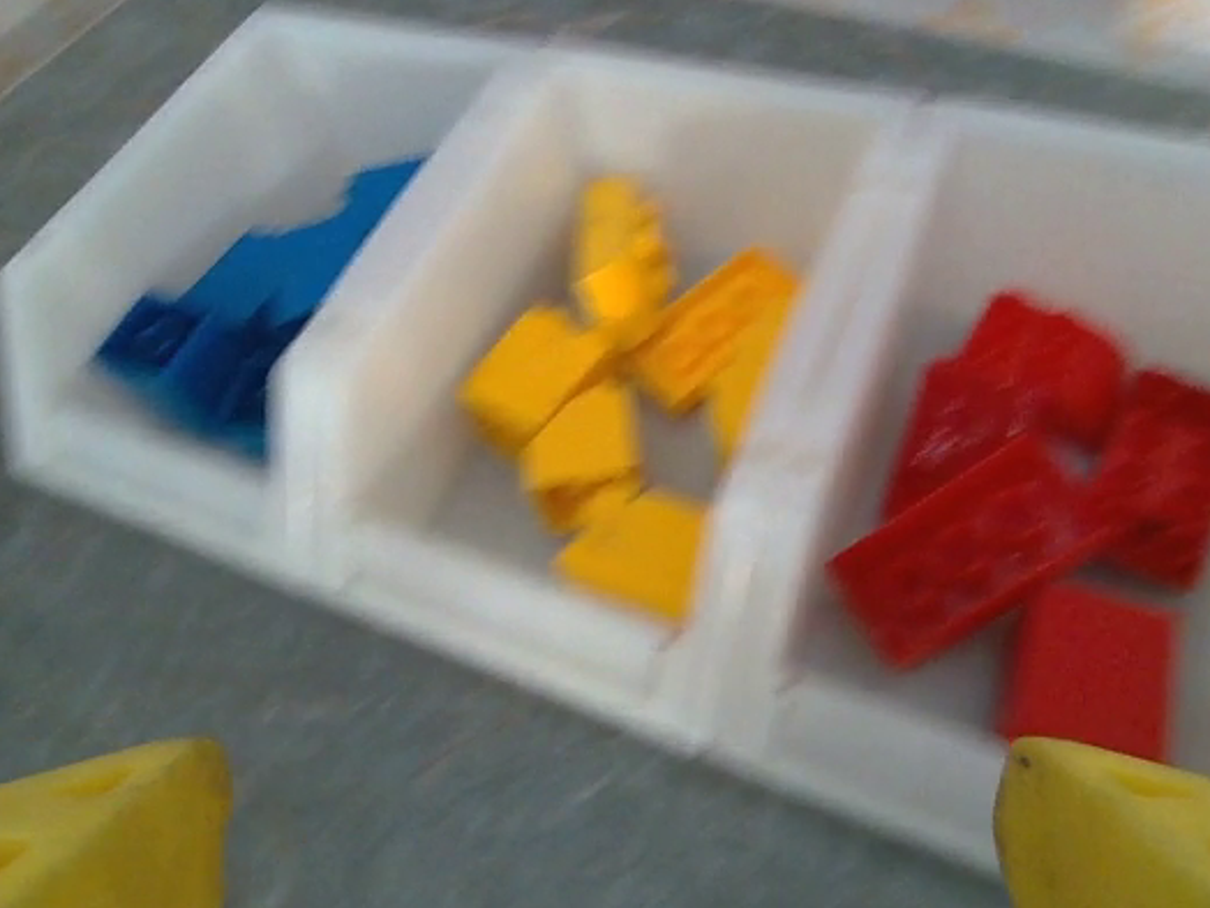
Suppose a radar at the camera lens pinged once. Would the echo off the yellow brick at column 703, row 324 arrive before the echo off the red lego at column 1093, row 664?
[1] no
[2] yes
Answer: 1
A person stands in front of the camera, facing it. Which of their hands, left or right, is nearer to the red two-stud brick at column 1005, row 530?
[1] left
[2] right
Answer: 1
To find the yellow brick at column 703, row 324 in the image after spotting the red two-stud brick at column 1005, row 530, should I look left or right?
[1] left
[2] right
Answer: 1
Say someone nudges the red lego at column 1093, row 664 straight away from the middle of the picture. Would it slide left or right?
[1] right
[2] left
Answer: 1
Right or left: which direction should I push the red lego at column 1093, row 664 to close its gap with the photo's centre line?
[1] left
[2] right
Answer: 1
